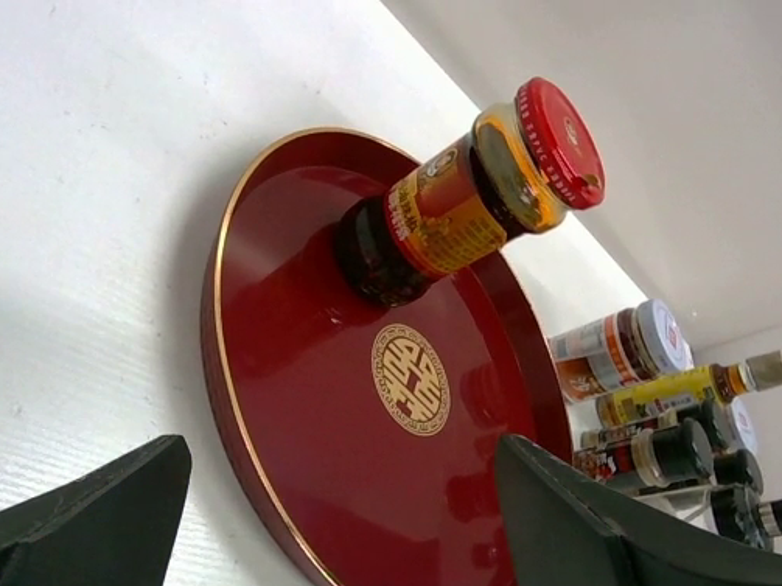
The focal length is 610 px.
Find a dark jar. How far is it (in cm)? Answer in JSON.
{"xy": [510, 179], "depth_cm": 27.2}
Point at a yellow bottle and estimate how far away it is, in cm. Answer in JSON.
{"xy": [717, 381], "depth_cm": 49.9}
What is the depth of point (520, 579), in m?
0.129
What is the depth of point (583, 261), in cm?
66.6
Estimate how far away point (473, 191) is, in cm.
28.5
